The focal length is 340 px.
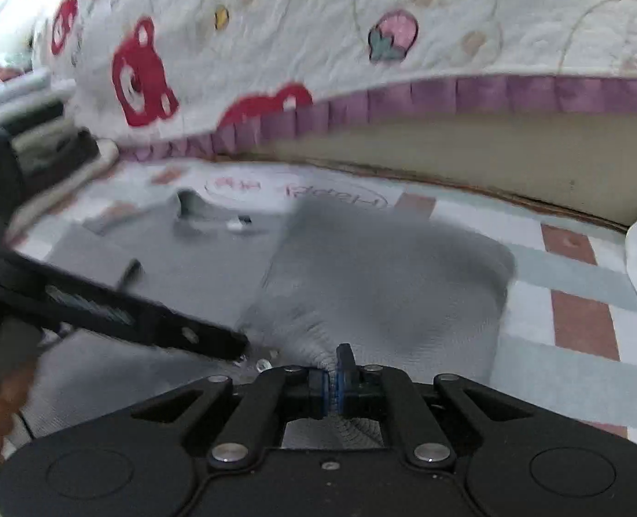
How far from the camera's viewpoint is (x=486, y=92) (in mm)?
324

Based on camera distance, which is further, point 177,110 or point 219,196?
point 177,110

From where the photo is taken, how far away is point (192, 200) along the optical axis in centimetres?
41.8

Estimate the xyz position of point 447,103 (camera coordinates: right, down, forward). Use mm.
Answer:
(150, -185, 356)

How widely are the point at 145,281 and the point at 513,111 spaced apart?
0.453 m

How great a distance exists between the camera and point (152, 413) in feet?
0.224

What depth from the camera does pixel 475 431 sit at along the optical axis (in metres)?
0.061

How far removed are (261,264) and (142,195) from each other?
32.6cm

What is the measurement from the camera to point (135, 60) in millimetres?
548

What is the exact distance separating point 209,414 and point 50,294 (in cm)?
10.9

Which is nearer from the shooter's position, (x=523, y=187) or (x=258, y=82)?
(x=523, y=187)

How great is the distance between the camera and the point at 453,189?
41.7 cm

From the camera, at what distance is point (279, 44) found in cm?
42.3

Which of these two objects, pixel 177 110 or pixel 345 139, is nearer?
pixel 345 139

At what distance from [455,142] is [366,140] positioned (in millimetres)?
124

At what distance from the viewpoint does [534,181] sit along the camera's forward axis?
377 millimetres

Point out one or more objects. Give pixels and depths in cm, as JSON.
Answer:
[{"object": "purple frill", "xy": [420, 98], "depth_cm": 37.0}]

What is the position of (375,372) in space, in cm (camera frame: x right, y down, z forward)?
(1.7, 3.4, 9.6)
